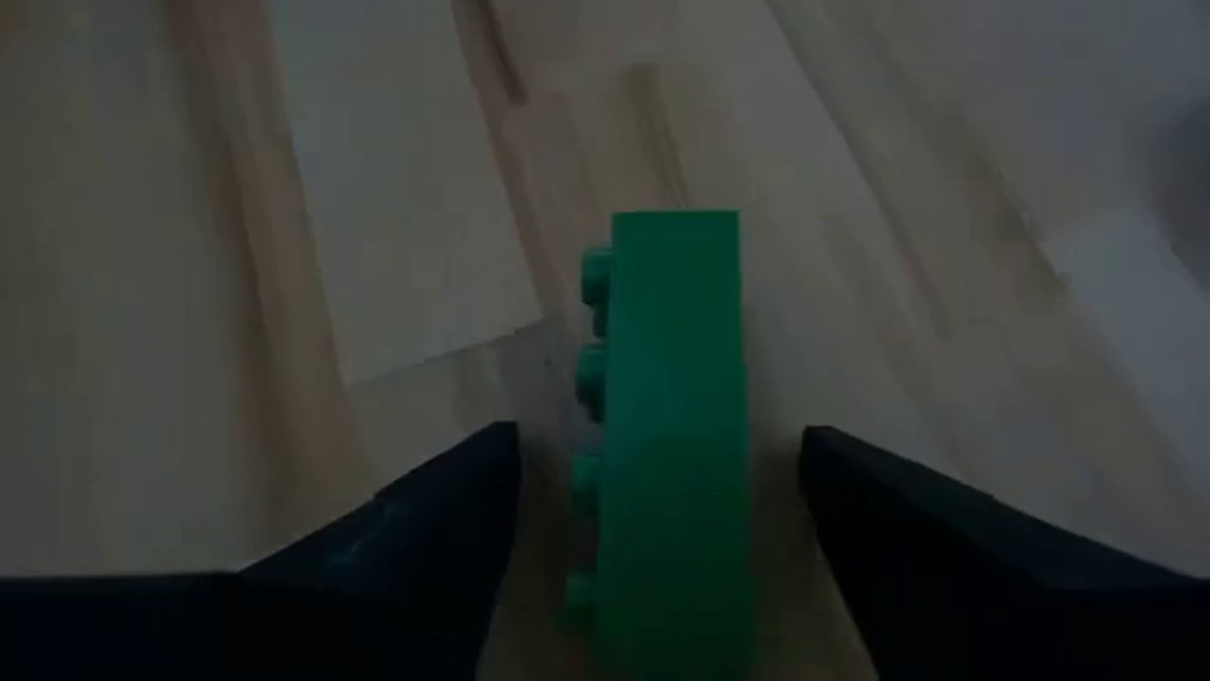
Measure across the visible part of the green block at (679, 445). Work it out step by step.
True size ≈ 1.8 cm
Edge pixels: (603, 449), (746, 442)
Size in pixels = √((746 − 603)² + (449 − 442)²) = 143 px
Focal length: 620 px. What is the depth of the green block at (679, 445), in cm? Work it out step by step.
Depth = focal length × true size ÷ size in pixels = 620 × 1.8 ÷ 143 = 7.8 cm
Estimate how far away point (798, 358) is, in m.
0.12
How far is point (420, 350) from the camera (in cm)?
12.2
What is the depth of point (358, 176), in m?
0.14
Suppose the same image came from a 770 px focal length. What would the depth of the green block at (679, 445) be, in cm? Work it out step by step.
Depth = focal length × true size ÷ size in pixels = 770 × 1.8 ÷ 143 = 9.7 cm
